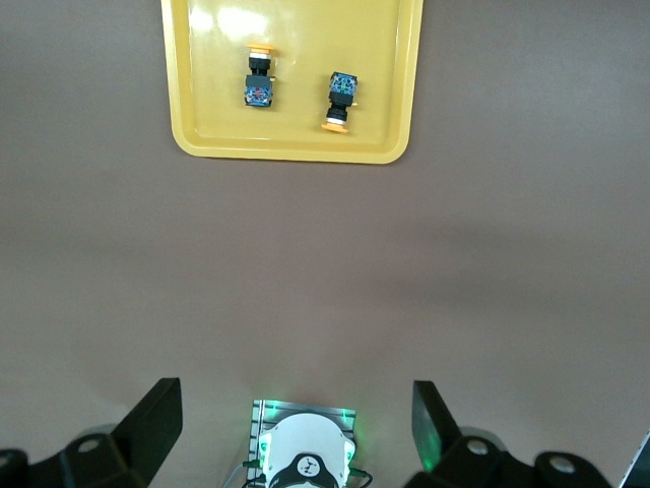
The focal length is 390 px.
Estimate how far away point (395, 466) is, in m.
0.778
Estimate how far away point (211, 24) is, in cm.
53.4
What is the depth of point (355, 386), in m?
0.718
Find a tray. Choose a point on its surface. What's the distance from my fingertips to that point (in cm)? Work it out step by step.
Where the fingertips would meet: pixel (301, 388), depth ≈ 16.4 cm
Tray: pixel (367, 40), depth ≈ 53.9 cm
Ahead = object depth - fingertip depth = 53.9 - 16.4 = 37.5 cm
Right of the fingertips ≈ 6.5 cm
Down from the fingertips ≈ -34.3 cm
Distance = √(ahead² + right² + down²) = √(37.5² + 6.5² + (-34.3)²) = 51.2 cm
